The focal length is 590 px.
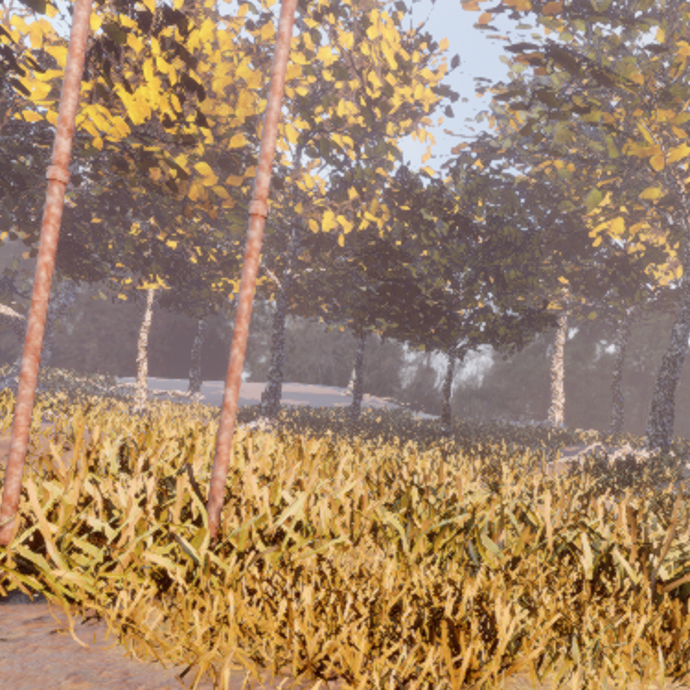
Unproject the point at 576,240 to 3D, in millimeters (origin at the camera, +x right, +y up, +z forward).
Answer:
(17803, 7731, 44505)

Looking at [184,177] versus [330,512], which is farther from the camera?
[184,177]

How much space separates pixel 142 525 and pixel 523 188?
162 ft

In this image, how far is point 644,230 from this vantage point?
4721 cm

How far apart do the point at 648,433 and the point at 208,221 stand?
37.4 m

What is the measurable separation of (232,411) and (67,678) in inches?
118

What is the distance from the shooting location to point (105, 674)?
413 centimetres

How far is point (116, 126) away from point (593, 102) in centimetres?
2257

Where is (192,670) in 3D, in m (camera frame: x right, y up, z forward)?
(-1.11, -2.41, 4.19)

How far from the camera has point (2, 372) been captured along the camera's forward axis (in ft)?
273

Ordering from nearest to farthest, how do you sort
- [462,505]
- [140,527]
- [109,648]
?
[109,648]
[140,527]
[462,505]

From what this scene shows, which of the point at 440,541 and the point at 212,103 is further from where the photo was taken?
the point at 212,103

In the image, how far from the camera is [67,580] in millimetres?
5895

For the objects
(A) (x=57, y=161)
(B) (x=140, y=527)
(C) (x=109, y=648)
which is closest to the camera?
(C) (x=109, y=648)

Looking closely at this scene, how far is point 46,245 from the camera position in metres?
6.86

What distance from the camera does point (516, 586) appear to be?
5.46 meters

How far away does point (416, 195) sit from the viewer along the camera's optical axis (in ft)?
134

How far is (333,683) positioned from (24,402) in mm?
4558

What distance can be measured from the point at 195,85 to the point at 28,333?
20.1 metres

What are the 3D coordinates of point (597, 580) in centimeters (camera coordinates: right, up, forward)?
(283, -264, 597)

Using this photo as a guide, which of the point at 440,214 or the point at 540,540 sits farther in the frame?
the point at 440,214

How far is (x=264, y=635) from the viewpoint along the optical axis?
462 cm

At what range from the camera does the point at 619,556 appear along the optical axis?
573 cm
